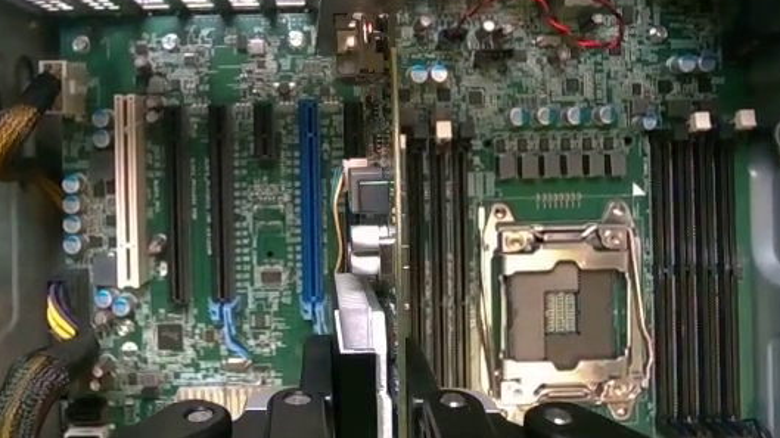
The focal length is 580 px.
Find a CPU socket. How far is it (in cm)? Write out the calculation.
Position in the image: (565, 336)
Edge pixels: (482, 310), (645, 310)
Apparent size = 645 - 482 = 163 px
Actual size ≈ 7.5 cm
Distance from the camera = focal length * actual size / apparent size = 580 * 7.5 / 163 = 26.7 cm
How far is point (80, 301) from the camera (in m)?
0.264
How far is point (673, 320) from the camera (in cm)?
26.9
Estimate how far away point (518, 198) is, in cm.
27.0
